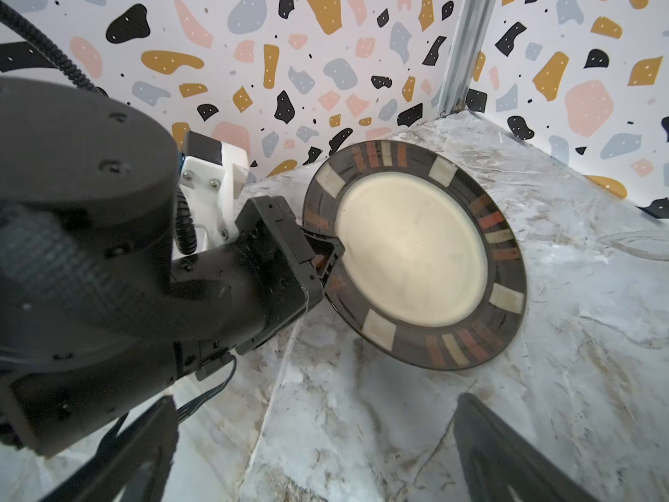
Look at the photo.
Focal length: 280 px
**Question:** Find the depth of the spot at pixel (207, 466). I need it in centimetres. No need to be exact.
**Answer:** 20 centimetres or so.

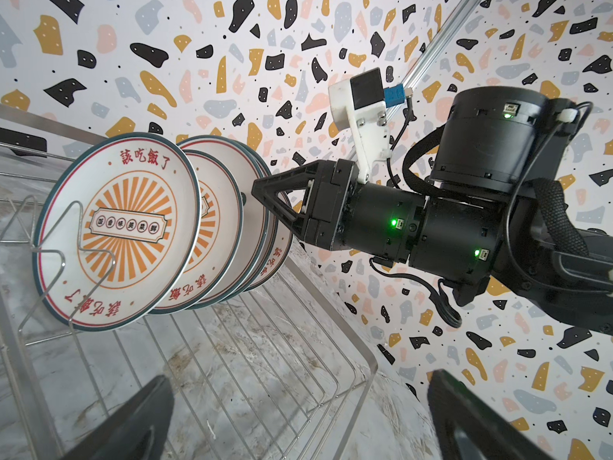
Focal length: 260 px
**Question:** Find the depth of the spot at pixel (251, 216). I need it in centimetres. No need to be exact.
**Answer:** 29 centimetres or so.

